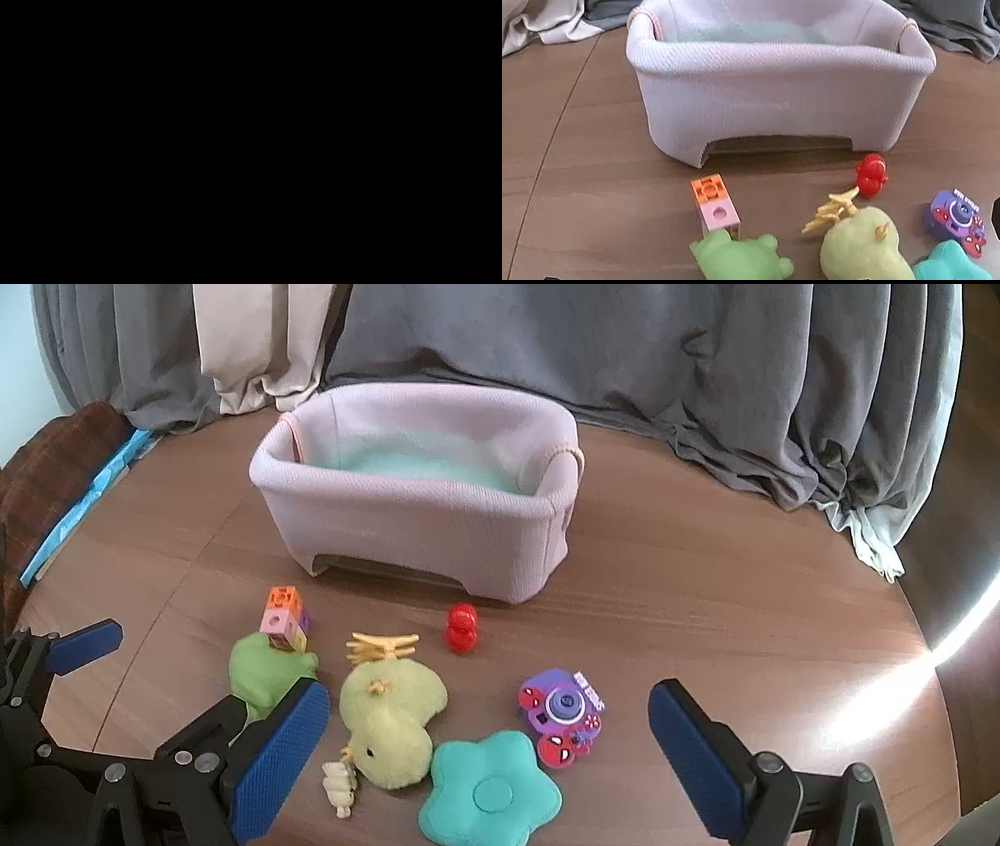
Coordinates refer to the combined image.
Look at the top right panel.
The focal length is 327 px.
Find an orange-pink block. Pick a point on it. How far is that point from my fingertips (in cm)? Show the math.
Where the fingertips would meet: pixel (705, 270), depth: about 13.1 cm
Orange-pink block: pixel (716, 203), depth: about 20.2 cm
Ahead = object depth - fingertip depth = 20.2 - 13.1 = 7.1 cm
Right of the fingertips: about 0.7 cm
Down from the fingertips: about -2.4 cm
Distance = sqrt(ahead^2 + right^2 + down^2) = sqrt(7.1^2 + 0.7^2 + (-2.4)^2) = 7.5 cm
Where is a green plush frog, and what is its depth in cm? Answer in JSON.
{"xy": [739, 268], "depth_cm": 16.3}
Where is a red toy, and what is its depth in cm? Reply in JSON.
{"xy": [872, 175], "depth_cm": 22.8}
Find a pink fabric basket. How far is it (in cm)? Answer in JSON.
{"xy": [779, 104], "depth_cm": 21.7}
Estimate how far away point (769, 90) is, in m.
0.206
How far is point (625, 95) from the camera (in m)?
0.349
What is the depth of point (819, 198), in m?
0.246
